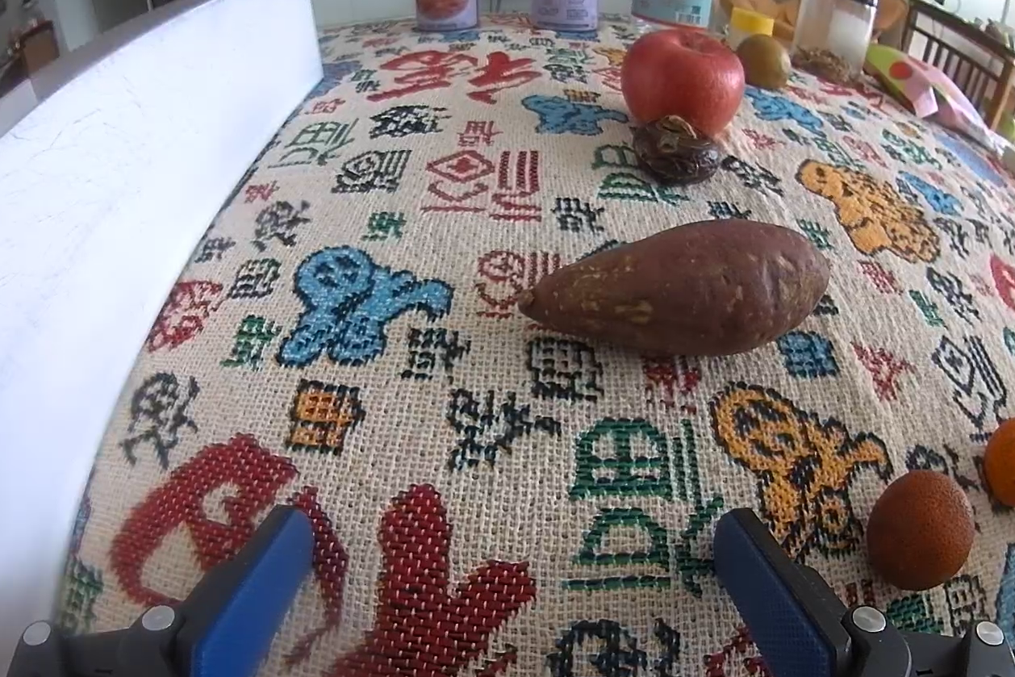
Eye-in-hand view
### The yam width? [centimeters]
3.4 cm.

### which is nearer, the apple or the patterned woven cloth
The patterned woven cloth.

### Q: distance between the patterned woven cloth at (436, 403) and the dark wrinkled fruit at (675, 152)? [centimeters]
15.0 cm.

